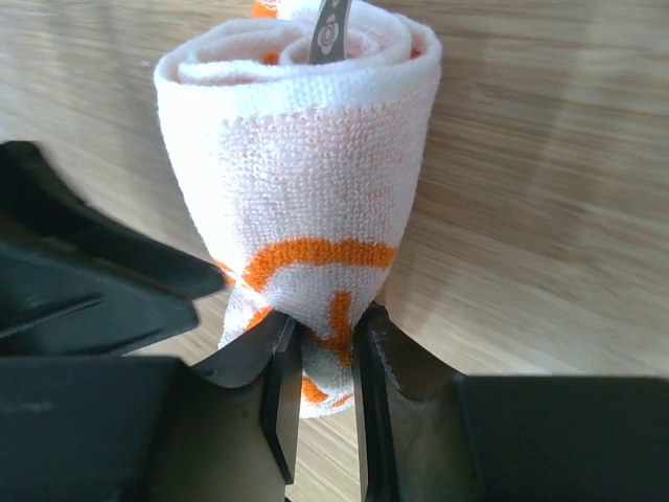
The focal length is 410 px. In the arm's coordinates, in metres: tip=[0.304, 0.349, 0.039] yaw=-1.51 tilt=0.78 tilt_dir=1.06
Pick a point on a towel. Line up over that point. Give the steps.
Towel: at (296, 157)
Spot straight below the gripper: (368, 272)
Gap right in the image ≈ 0.022 m (as if seen from straight overhead; perspective puts the point's pixel left of the landing spot)
Gap up in the image ≈ 0.063 m
Image right, in the arm's axes = (cos(yaw), sin(yaw)) = (cos(-1.51), sin(-1.51)) = (0.061, -0.998)
Image up, in the arm's axes = (-sin(yaw), cos(yaw)) = (0.998, 0.061)
Move = gap right * image right + gap up * image up = 0.022 * (0.061, -0.998) + 0.063 * (0.998, 0.061) = (0.064, -0.018) m
Target = tip + move = (0.304, 0.349) + (0.064, -0.018) = (0.368, 0.331) m
Length of the move = sqrt(0.064^2 + (-0.018)^2) = 0.066 m
Already lined up (within 0.02 m)? 0.066 >= 0.02, so no
